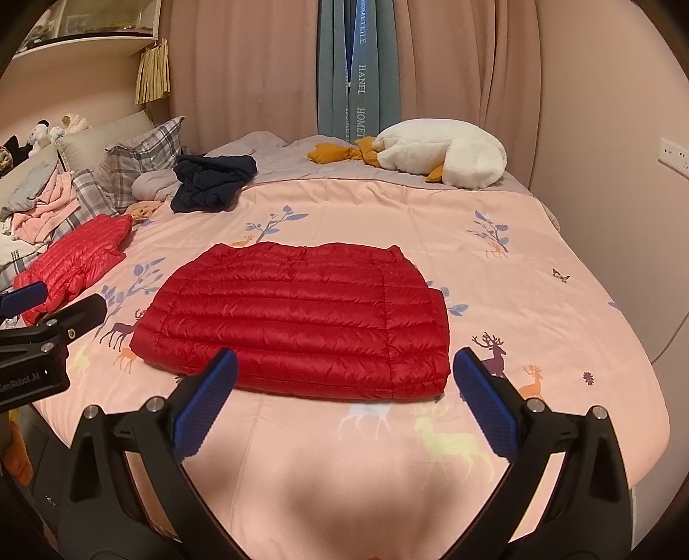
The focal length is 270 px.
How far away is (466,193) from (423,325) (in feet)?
2.000

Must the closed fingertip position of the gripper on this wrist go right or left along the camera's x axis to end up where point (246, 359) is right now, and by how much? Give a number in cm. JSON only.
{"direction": "left", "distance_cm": 11.2}

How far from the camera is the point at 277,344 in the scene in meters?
0.278

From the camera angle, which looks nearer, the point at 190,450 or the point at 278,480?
the point at 190,450

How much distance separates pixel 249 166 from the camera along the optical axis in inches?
31.50

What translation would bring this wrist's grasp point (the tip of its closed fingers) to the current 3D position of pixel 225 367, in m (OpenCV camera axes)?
(-0.050, 0.002, -0.032)

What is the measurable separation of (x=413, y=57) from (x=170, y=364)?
1551mm

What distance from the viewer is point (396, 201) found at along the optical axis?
2.471 feet

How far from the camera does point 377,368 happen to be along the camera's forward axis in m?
0.273

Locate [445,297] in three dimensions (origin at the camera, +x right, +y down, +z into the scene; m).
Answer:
(0.175, 0.040, 0.440)

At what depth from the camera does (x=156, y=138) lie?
0.973 meters

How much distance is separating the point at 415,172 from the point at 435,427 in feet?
2.728

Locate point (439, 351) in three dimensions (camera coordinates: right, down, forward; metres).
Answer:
(0.108, 0.089, 0.283)

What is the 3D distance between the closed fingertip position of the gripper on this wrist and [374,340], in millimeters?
171

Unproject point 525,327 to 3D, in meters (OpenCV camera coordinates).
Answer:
(0.305, 0.090, 0.366)

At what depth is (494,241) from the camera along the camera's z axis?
59.6cm

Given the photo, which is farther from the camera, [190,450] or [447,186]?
[447,186]

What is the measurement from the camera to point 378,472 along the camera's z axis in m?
0.213

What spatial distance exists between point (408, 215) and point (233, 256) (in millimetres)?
478

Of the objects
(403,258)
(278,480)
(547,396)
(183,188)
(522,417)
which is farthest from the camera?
(183,188)

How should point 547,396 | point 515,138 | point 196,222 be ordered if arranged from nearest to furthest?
point 547,396, point 196,222, point 515,138

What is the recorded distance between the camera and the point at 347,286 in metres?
0.346

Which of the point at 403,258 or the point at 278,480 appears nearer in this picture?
the point at 278,480

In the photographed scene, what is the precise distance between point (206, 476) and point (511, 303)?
53.1cm

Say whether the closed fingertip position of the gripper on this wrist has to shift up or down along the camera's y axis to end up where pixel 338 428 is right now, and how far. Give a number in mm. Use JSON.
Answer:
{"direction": "down", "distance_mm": 135}

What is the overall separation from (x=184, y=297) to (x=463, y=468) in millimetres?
417

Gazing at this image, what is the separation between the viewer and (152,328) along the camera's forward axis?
0.298m
